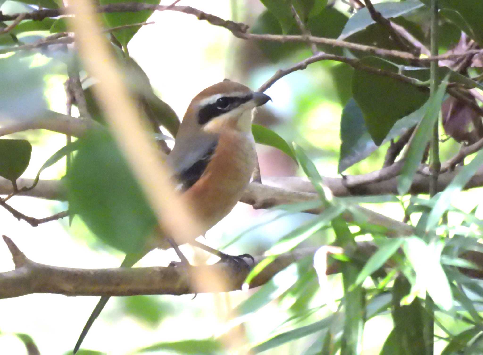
Query: What is the distance between the camera and the green leaf near (x=108, y=194)?
[1] 7.1 centimeters
[2] 21.1 centimeters
[3] 12.2 centimeters
[4] 36.5 centimeters
Result: [4]
Query: With the narrow elongated leaf near (x=420, y=140) as zero, what's the depth of the spot at (x=357, y=150)?
[1] 88.1 centimeters
[2] 32.4 centimeters
[3] 53.5 centimeters
[4] 19.7 centimeters
Result: [4]
Query: Quick one: depth of the spot at (x=114, y=194)?
[1] 55.0 centimeters
[2] 36.6 centimeters
Result: [2]
Query: Which is closer: the spot at (x=388, y=111), the spot at (x=94, y=168)?
[1] the spot at (x=388, y=111)
[2] the spot at (x=94, y=168)
Result: [2]
Query: Quick check: how far is the spot at (x=388, y=111) from the narrow elongated leaf near (x=420, y=140)?
[1] 22.0 centimeters
[2] 14.2 centimeters
[3] 9.2 centimeters
Result: [2]
